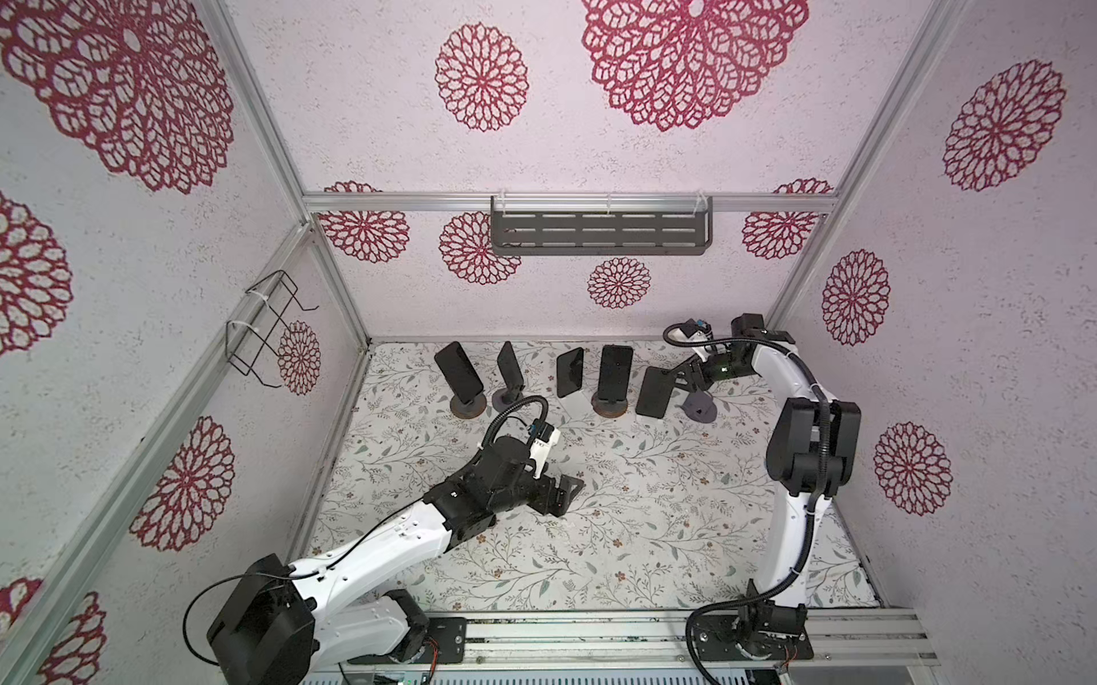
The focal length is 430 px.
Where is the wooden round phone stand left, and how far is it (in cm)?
(462, 410), 106.2 cm
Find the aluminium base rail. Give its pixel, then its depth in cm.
(758, 641), 69.4 cm
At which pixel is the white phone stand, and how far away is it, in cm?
(578, 407), 108.5 cm
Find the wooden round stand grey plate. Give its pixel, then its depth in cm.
(609, 409), 108.1 cm
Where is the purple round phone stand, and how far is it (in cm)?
(502, 399), 108.9 cm
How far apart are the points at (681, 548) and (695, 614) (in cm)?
16.2
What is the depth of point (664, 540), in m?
0.87
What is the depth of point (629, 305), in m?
1.21
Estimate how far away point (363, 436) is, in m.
1.03
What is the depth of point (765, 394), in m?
1.12
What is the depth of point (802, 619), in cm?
65.1
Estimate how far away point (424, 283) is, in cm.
113.6
